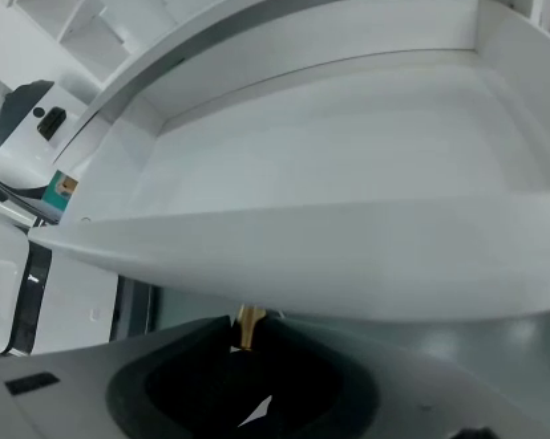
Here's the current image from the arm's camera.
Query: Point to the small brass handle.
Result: (247, 326)
